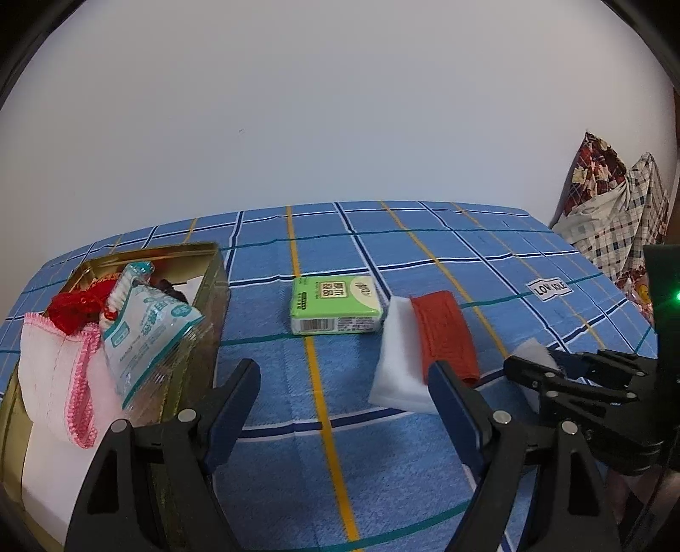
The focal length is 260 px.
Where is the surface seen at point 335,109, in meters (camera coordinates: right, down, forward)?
(-0.009, -0.274, 0.333)

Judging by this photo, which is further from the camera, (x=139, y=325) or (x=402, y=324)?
(x=402, y=324)

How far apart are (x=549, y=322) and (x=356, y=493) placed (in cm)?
26.1

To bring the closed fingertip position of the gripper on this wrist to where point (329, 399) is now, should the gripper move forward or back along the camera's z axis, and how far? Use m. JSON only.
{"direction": "forward", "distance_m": 0.032}

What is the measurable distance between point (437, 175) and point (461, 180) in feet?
0.185

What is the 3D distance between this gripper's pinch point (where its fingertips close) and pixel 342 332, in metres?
0.077

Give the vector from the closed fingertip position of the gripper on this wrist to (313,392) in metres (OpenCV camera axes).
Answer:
(-0.018, 0.035, 0.036)

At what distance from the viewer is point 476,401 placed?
7.5cm

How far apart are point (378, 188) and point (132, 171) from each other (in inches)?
16.46

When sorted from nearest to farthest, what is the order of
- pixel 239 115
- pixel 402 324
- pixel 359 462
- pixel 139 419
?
pixel 139 419 < pixel 359 462 < pixel 402 324 < pixel 239 115

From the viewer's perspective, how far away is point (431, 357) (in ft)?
0.481

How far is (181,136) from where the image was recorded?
0.284 meters

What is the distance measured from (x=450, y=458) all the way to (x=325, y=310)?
5.48 inches

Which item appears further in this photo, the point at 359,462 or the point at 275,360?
the point at 275,360

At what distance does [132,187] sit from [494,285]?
0.542 metres

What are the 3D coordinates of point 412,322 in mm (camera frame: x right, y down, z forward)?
(49, 24, 177)

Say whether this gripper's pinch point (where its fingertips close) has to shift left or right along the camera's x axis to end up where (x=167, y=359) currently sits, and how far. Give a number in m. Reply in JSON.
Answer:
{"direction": "left", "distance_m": 0.093}

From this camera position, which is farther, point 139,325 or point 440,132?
point 440,132

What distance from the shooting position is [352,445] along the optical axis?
0.450ft

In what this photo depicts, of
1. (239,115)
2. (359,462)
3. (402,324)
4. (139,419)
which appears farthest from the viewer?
(239,115)

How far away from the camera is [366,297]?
21.2 centimetres

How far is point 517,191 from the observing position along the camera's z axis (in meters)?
0.475

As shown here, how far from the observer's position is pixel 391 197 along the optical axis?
1.432 feet

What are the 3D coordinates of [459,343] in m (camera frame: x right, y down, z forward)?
(0.075, 0.035, 0.153)

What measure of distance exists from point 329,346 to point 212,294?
0.099m

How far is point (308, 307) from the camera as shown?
0.660 feet

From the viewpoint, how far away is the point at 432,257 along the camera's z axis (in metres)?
0.309
